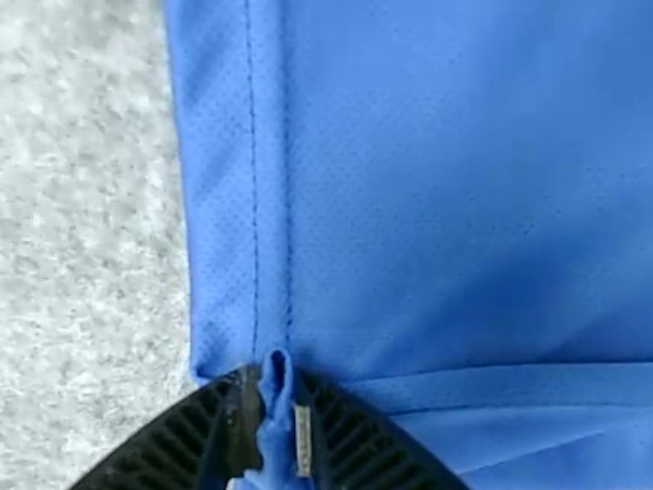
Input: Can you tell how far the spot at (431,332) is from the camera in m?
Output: Approximately 0.141 m.
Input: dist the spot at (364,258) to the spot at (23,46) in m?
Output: Straight line: 0.072 m.
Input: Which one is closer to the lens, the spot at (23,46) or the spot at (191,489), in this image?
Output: The spot at (191,489) is closer.
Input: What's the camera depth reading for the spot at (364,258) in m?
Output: It's roughly 0.135 m from the lens.
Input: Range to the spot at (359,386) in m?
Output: I'd estimate 0.141 m.
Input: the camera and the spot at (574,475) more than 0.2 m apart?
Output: Nope
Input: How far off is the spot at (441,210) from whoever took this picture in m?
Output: It's about 0.132 m away.
